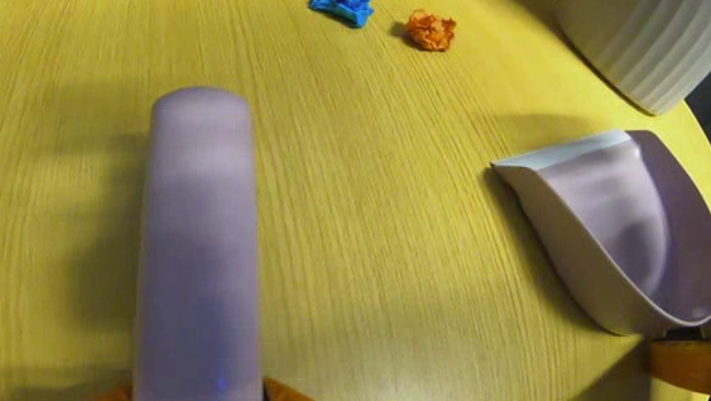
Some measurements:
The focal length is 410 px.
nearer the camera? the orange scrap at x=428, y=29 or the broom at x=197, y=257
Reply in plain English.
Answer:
The nearer one is the broom.
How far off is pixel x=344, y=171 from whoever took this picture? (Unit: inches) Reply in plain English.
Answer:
Maybe 7.8 inches.
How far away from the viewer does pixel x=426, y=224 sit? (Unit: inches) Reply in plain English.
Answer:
Close to 7.8 inches.
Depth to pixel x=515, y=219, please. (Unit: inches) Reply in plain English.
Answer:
I'd say 8.7 inches.
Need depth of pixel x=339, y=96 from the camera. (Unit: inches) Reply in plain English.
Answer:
Roughly 8.8 inches from the viewpoint.
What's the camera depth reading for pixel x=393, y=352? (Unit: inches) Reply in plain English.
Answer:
6.4 inches or so.
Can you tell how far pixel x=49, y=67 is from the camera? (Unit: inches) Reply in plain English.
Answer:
The camera is 7.0 inches from pixel x=49, y=67.
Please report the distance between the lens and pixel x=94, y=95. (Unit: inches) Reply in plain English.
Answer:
The depth is 7.0 inches.
